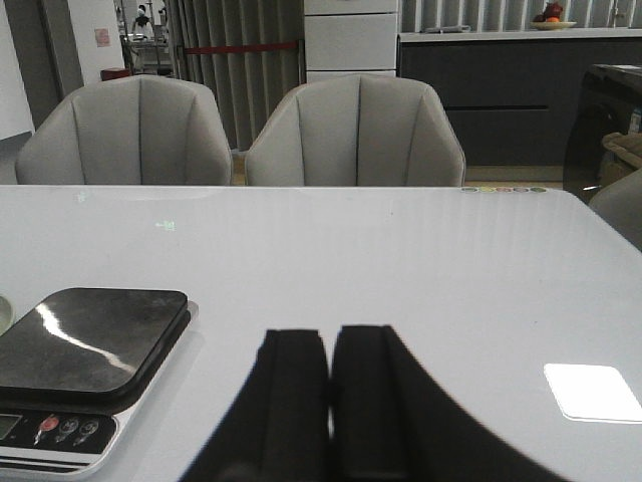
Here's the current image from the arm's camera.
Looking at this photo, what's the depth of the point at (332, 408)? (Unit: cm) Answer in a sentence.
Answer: The point at (332, 408) lies at roughly 9 cm from the camera.
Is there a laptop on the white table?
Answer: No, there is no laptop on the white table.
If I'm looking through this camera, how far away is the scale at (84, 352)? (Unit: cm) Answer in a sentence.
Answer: The camera's distance to the scale at (84, 352) comes out to 38 cm.
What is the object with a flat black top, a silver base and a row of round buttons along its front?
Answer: It appears to be a digital weighing scale.
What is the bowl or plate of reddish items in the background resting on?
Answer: It is resting on the white countertop above the dark cabinets.
